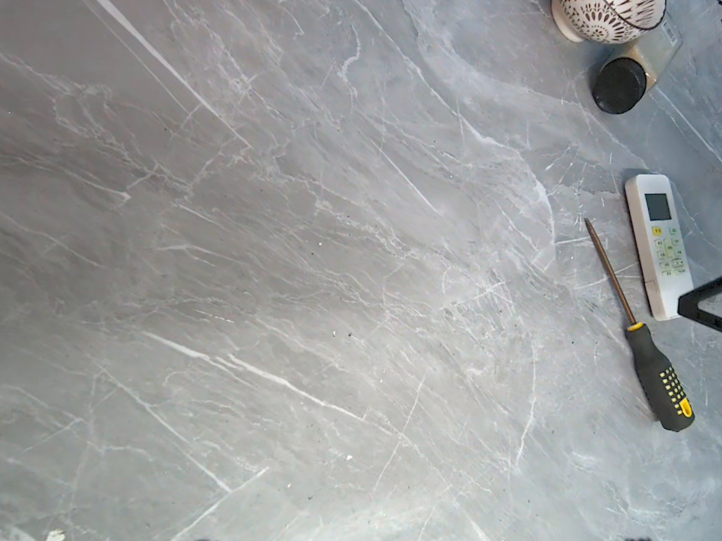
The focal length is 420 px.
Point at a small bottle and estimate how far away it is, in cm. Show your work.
Pixel: (634, 70)
Endpoints: (598, 106), (675, 29)
Span in pixels = sqrt((675 - 598)**2 + (106 - 29)**2) = 109 px
Physical span ~ 10.6 cm
Distance = focal length * physical span / span in pixels = 420 * 10.6 / 109 = 40.8 cm
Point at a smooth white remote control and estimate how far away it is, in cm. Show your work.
Pixel: (650, 193)
Endpoints: (644, 174), (675, 316)
Span in pixels = sqrt((675 - 644)**2 + (316 - 174)**2) = 145 px
Physical span ~ 13.1 cm
Distance = focal length * physical span / span in pixels = 420 * 13.1 / 145 = 37.9 cm
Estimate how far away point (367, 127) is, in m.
0.287
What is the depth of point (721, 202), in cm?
49.7
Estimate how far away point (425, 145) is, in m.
0.307
